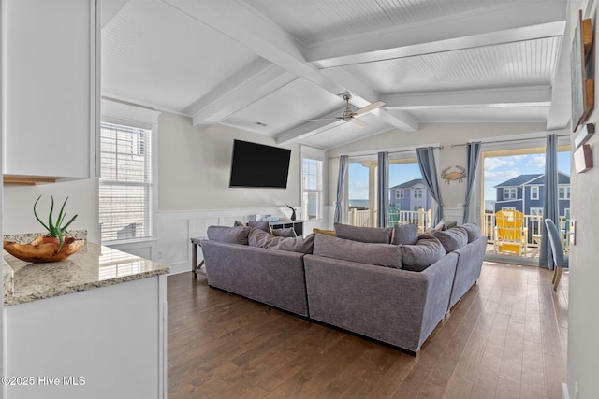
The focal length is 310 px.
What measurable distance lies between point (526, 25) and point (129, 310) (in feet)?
10.9

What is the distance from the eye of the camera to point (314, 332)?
9.11 ft

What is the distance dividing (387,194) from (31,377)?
263 inches

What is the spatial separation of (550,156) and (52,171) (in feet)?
21.4

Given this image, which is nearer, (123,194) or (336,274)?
(336,274)

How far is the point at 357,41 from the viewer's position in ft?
10.0

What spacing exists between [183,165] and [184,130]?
1.88ft

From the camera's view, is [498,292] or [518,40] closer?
[518,40]

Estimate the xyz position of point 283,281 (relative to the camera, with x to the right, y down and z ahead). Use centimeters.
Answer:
(-16, 82, 311)

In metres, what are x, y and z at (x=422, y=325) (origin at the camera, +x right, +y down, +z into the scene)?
(0.93, 0.95, 2.36)

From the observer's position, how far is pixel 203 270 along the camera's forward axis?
4781 millimetres

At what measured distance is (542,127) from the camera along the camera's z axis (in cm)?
535

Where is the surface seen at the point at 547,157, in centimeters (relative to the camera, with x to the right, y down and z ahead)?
(414, -70, 523)

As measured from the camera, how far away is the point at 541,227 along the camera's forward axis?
5527mm

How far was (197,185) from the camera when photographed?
5.27 m

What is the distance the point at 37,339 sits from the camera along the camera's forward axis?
1147 mm

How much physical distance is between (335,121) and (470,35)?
3394 mm

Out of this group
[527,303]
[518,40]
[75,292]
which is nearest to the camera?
[75,292]

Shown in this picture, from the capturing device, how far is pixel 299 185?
7305 mm

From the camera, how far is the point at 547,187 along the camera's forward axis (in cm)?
522

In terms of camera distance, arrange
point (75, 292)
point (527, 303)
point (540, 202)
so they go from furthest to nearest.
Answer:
point (540, 202)
point (527, 303)
point (75, 292)

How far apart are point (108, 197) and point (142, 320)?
136 inches

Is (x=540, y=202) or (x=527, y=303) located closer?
(x=527, y=303)
